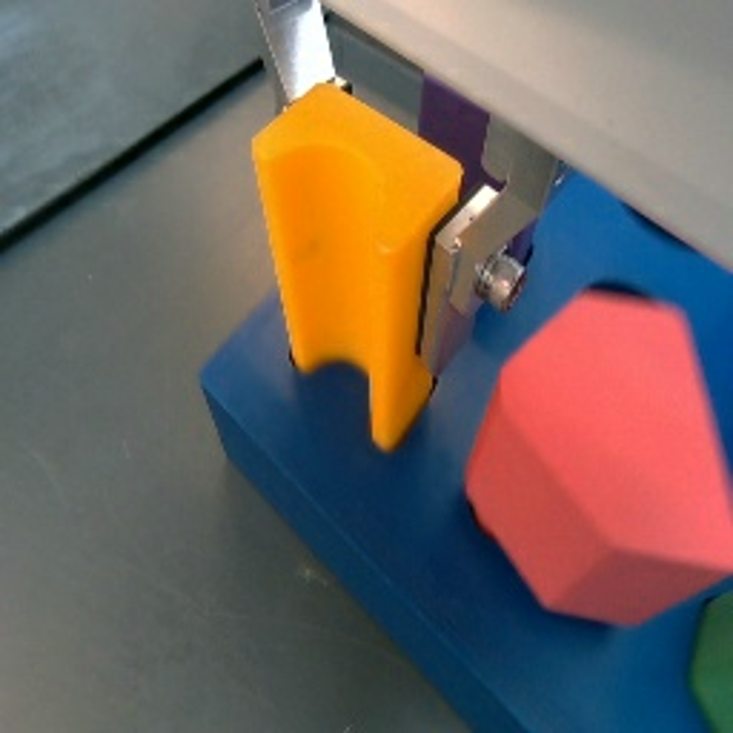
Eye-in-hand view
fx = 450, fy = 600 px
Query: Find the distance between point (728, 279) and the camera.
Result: 7.8 in
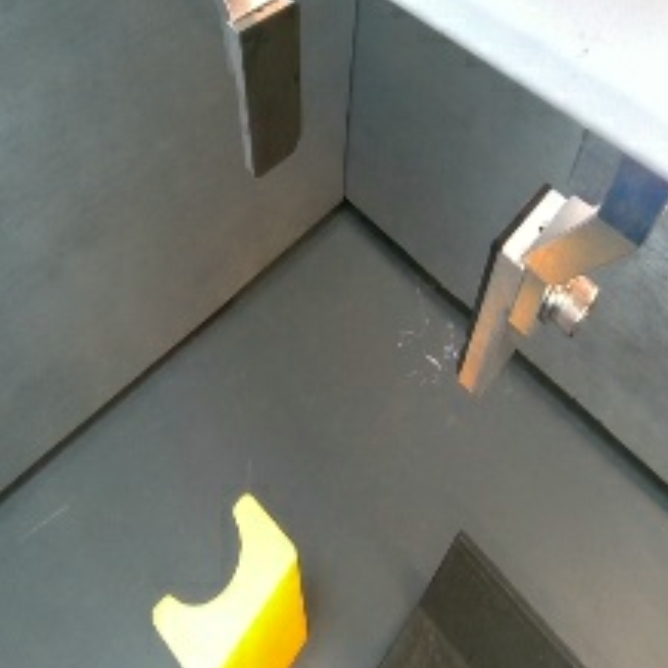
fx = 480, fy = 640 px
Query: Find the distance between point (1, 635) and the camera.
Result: 10.2 in
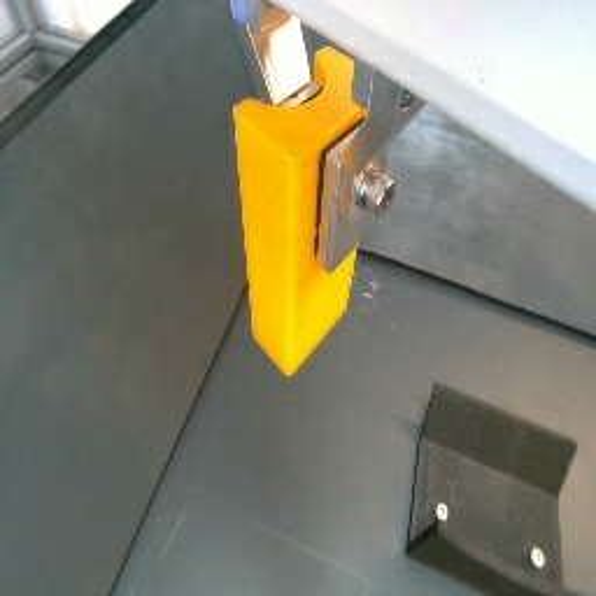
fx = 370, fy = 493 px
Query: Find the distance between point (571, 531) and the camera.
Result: 12.1 in
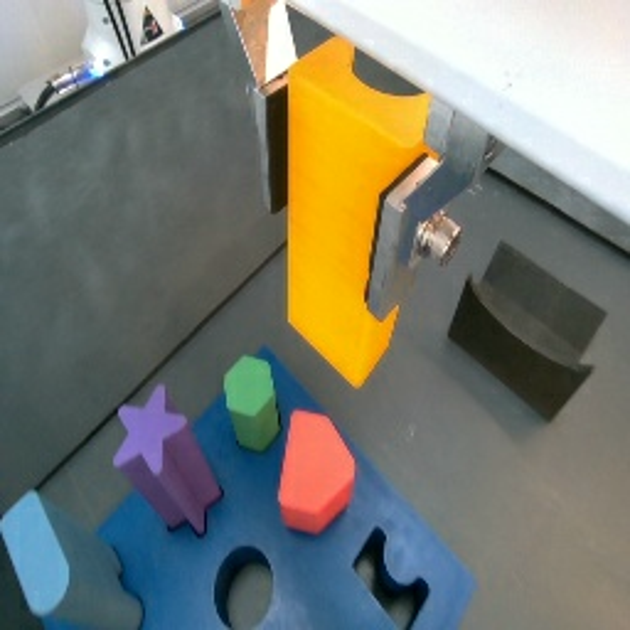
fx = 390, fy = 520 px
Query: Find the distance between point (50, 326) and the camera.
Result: 14.3 in
